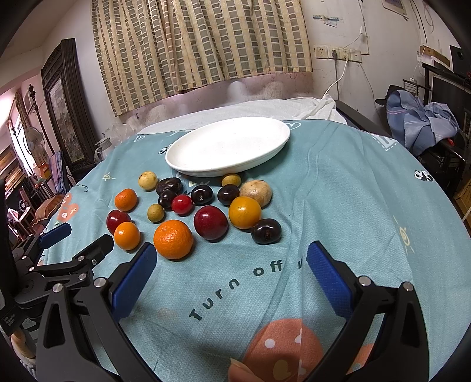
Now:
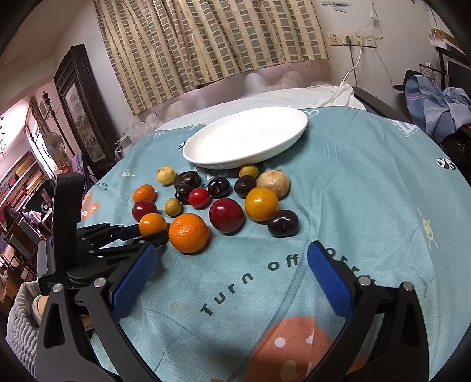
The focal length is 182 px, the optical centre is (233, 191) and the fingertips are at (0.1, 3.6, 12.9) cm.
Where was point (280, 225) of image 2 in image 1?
[263, 233]
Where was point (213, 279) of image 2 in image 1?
[200, 285]
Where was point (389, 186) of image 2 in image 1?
[366, 196]
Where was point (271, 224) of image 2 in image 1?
[255, 232]
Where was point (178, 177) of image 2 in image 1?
[161, 183]
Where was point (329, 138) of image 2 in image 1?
[310, 150]
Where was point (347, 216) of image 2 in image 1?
[326, 224]
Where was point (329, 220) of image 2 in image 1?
[310, 228]
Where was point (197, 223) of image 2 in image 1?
[183, 230]
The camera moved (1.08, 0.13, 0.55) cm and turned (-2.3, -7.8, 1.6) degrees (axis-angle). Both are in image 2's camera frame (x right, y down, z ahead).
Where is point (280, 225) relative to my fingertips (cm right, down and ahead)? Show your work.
Match in image 1: (263, 233)
Lens distortion: small
Without the rotation = (263, 233) rotated by (2.3, 7.8, -1.6) degrees = (290, 225)
Shift in x = 290 - 280 = 10 px
Pixels from centre = 290 - 233 = 57 px
Depth = (focal length * move right - pixels from centre * move ahead) / shift = (182 * 1.08 - 57 * 0.55) / 10 = (196.56 - 31.35) / 10 = 165.21 / 10 = 16.5 cm
Right of the camera = (x - centre x) * depth / focal length = (280 - 233) * 16.5 / 182 = 4.3 cm
Down from the camera = (y - centre y) * depth / focal length = (225 - 191) * 16.5 / 182 = 3.1 cm
From the fingertips = (right, down, depth) - fingertips = (4.3, 3.1, 16.5) - (0.1, 3.6, 12.9) = (4.2, -0.5, 3.6) cm
Would the fingertips close on that exact spot? no
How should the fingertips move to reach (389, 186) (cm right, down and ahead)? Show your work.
Match in image 1: (366, 196)
Lens distortion: too large to triangulate
Depth by eye: about 13.8 cm
Right of the camera: about 16.3 cm
Down from the camera: about -0.6 cm
From the fingertips = (right, down, depth) - fingertips = (16.3, -0.6, 13.8) - (0.1, 3.6, 12.9) = (16.2, -4.2, 0.9) cm
Would the fingertips close on that exact spot? no
